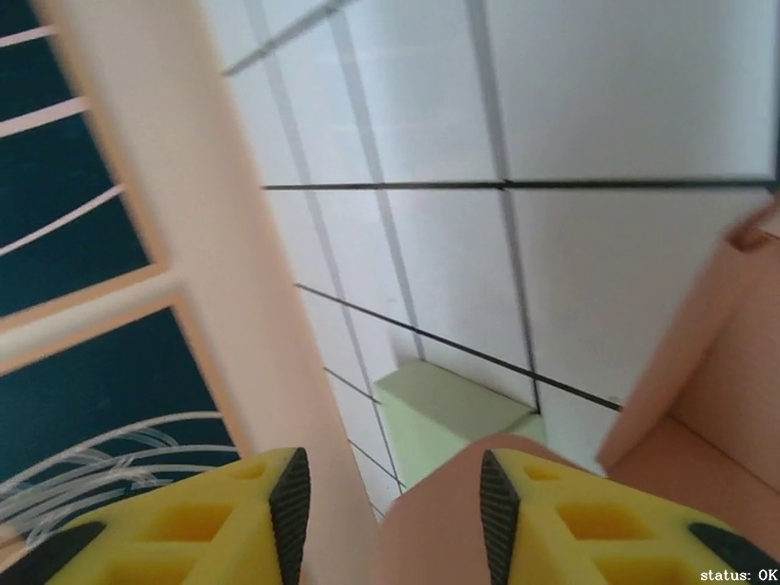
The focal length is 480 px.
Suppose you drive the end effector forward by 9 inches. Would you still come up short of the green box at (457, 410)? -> nope
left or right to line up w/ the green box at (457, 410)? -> right
